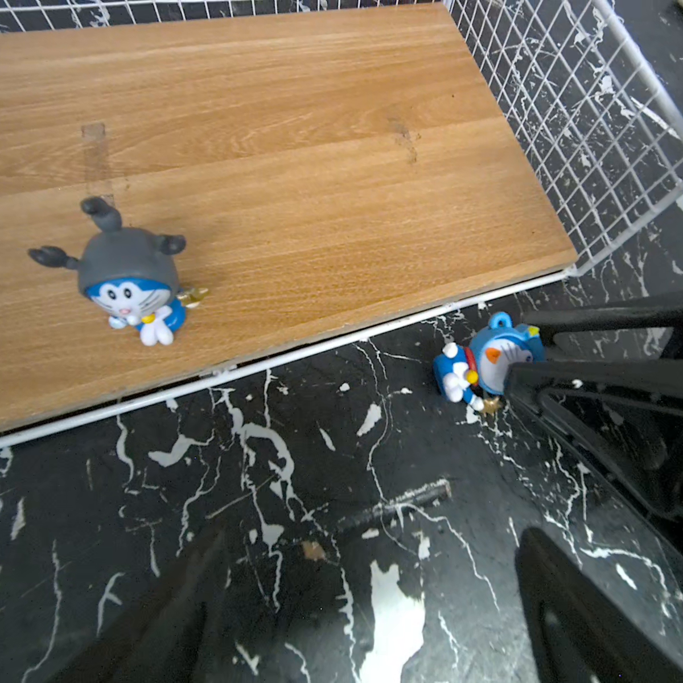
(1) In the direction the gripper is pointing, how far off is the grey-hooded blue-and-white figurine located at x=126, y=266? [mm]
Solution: 55
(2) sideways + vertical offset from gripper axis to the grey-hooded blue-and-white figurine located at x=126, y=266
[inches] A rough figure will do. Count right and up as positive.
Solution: -3, 2
